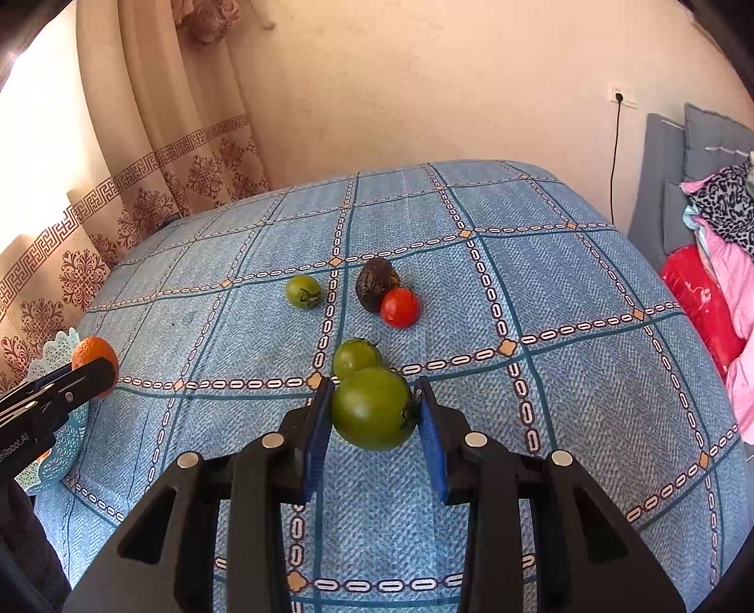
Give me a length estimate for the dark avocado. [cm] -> 3.6 centimeters
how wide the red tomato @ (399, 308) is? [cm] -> 2.8 centimeters
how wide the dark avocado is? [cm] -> 2.4 centimeters
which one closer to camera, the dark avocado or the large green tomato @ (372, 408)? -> The large green tomato
